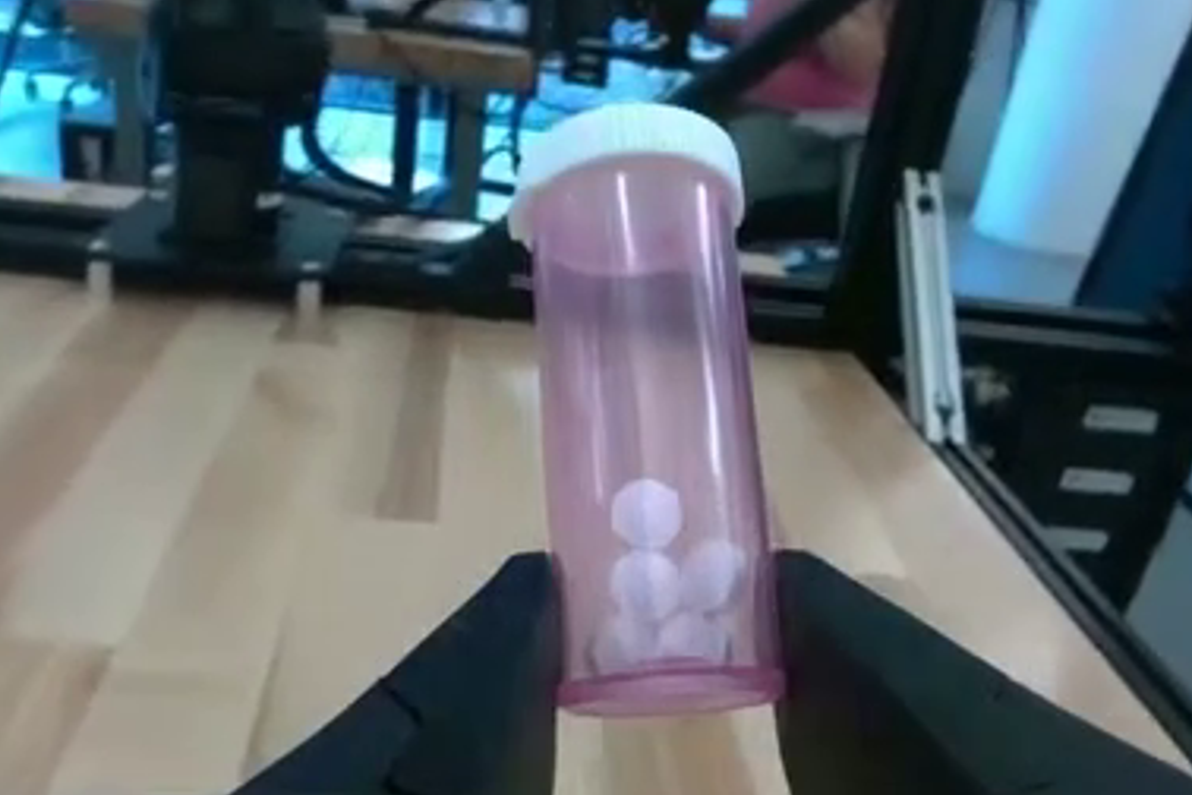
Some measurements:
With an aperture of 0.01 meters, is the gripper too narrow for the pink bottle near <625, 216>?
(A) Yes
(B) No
(A)
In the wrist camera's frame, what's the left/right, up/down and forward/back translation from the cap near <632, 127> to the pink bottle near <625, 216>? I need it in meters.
0.001 meters to the left, 0.010 meters down and 0.001 meters back.
